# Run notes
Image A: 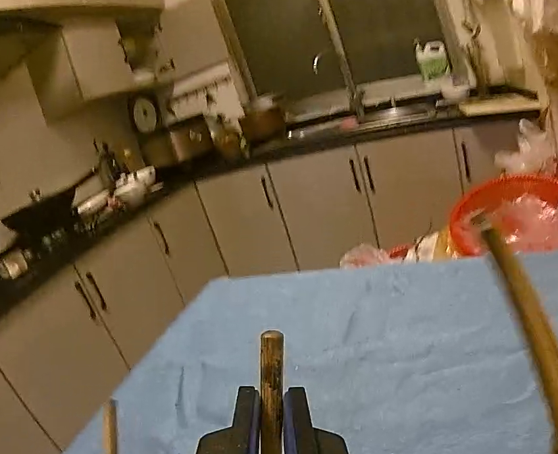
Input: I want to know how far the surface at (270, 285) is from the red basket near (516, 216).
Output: 0.48 m.
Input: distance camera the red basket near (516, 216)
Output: 0.67 m.
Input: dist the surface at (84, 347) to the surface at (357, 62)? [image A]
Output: 1.79 m.
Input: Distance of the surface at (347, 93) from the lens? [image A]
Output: 2.02 m.
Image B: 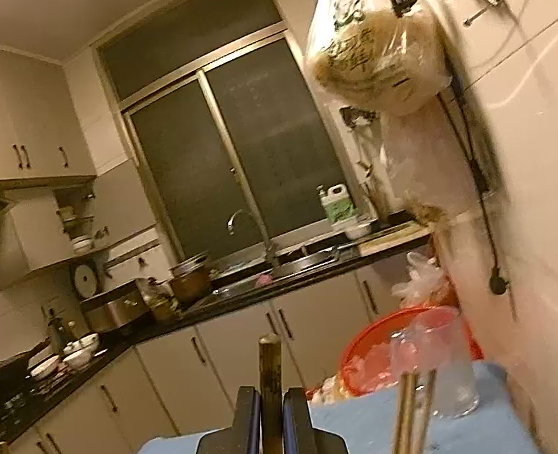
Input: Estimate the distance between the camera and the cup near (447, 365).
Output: 0.51 m.
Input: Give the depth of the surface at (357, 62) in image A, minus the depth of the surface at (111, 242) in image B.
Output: -0.40 m.
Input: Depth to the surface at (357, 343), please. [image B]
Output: 1.02 m.
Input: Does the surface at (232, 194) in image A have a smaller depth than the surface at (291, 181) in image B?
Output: Yes.
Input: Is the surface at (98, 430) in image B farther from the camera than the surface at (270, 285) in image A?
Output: Yes.
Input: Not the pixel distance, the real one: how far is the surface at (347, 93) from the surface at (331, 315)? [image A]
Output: 1.74 m.
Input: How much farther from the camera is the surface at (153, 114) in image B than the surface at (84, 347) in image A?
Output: 1.25 m.
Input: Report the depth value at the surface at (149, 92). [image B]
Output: 2.32 m.
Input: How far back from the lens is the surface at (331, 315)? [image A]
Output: 0.51 m.
